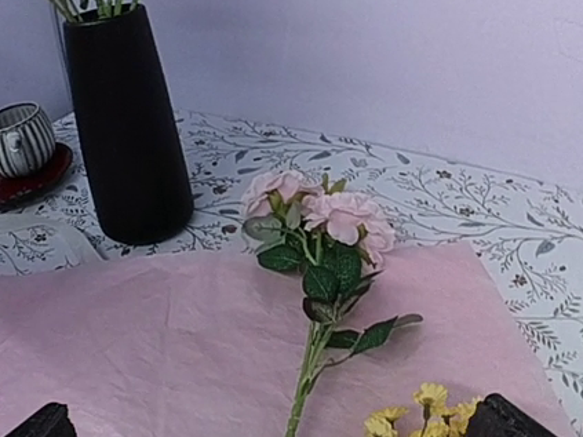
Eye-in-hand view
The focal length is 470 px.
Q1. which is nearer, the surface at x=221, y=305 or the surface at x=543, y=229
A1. The surface at x=221, y=305.

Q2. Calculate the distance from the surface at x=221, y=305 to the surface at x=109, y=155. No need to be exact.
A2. Approximately 6 in.

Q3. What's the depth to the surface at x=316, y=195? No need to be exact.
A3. Approximately 16 in.

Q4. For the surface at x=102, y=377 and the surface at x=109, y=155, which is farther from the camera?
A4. The surface at x=109, y=155.

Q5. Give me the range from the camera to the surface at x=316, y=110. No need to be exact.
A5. Approximately 24 in.

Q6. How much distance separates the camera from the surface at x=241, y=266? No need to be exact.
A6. Approximately 15 in.

